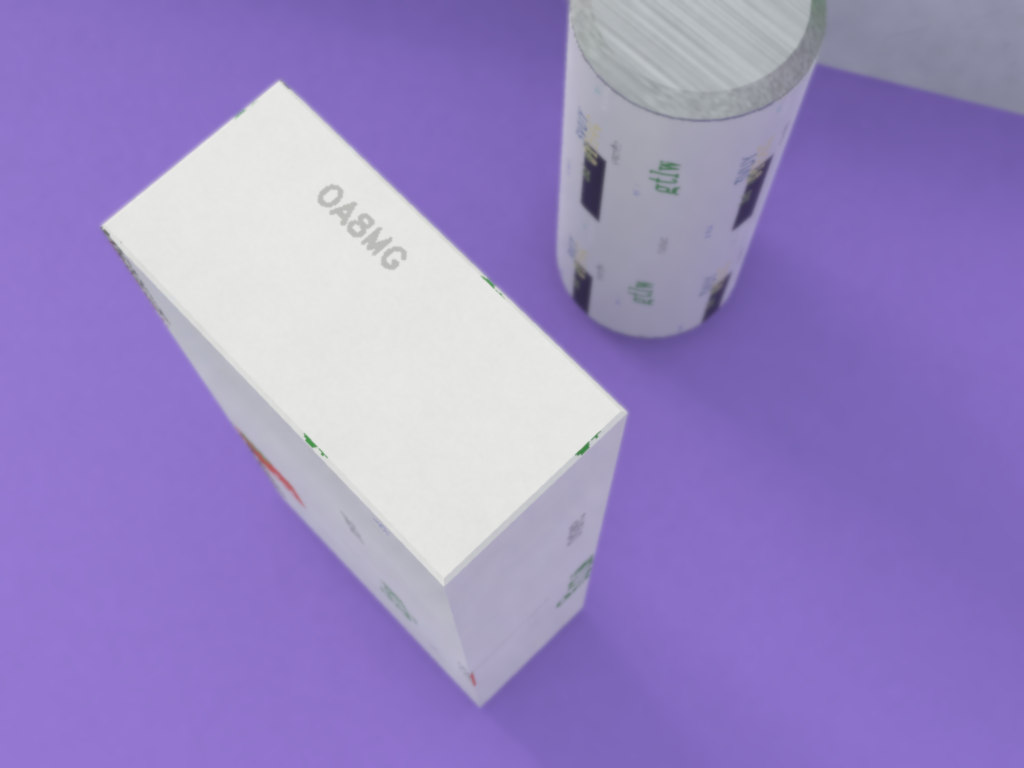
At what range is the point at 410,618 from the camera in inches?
12.97

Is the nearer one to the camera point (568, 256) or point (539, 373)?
point (539, 373)

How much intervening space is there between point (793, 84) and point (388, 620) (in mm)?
182

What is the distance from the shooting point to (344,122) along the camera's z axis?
43.0cm

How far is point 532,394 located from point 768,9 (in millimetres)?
117

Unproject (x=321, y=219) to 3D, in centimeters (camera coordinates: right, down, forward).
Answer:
(-3.0, -2.6, 22.4)

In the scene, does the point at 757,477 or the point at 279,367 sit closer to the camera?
the point at 279,367

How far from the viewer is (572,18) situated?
291mm

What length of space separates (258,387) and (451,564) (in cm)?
4.1

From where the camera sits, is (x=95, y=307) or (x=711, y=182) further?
(x=95, y=307)

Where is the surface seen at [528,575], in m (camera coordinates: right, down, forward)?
(0.003, 0.036, 0.262)

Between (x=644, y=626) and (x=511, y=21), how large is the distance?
0.192 metres

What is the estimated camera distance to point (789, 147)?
1.399 feet

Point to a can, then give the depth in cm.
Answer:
[673,149], 29.6 cm

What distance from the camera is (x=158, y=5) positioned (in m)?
0.444

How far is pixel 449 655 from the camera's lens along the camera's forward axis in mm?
314

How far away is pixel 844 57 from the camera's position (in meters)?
0.428

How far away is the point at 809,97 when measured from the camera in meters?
0.432
